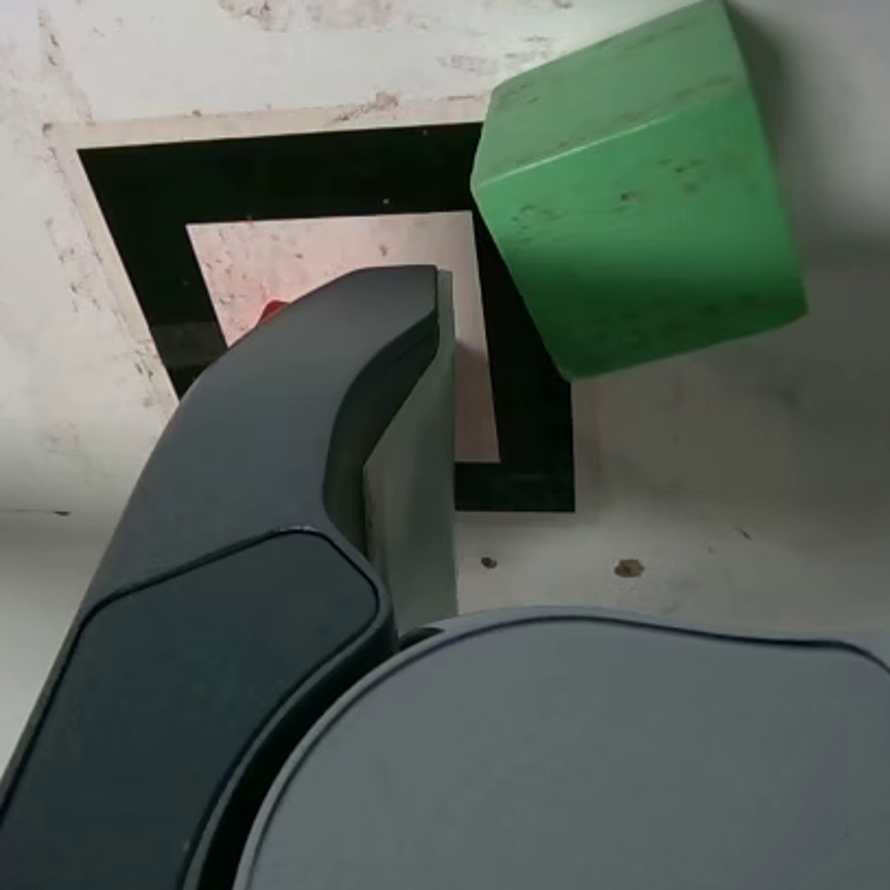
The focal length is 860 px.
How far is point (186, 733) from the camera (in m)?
0.062
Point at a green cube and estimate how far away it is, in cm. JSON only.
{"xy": [626, 186], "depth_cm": 12.0}
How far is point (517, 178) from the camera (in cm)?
12.2
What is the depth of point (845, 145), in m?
0.149
